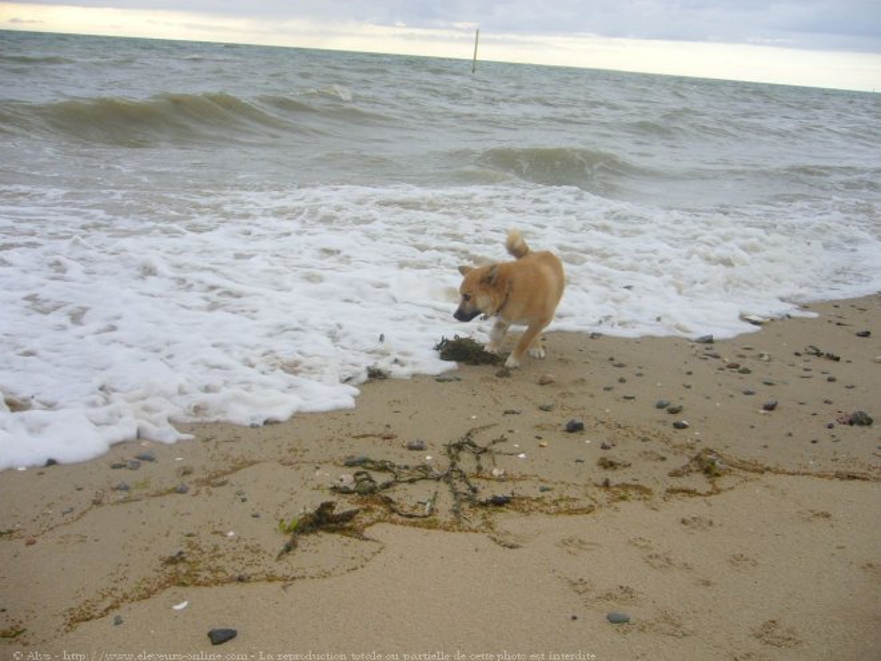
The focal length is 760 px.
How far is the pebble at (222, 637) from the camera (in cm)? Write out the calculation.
Edges: (207, 636), (237, 634)
Real size ≈ 10.8 cm
Size in the image = √((237 - 207)² + (636 - 634)²) = 30 px
Distance from the camera = focal length · real size / size in the image = 760 · 10.8 / 30 = 273.6 cm
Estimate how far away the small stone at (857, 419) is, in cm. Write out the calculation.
Edges: (837, 419), (873, 421)
Real size ≈ 23.3 cm
Size in the image = √((873 - 837)² + (421 - 419)²) = 36 px
Distance from the camera = focal length · real size / size in the image = 760 · 23.3 / 36 = 491.9 cm
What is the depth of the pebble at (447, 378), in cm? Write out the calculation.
Edges: (433, 378), (461, 378)
Real size ≈ 19.4 cm
Size in the image = 461 - 433 = 28 px
Distance from the camera = focal length · real size / size in the image = 760 · 19.4 / 28 = 526.6 cm
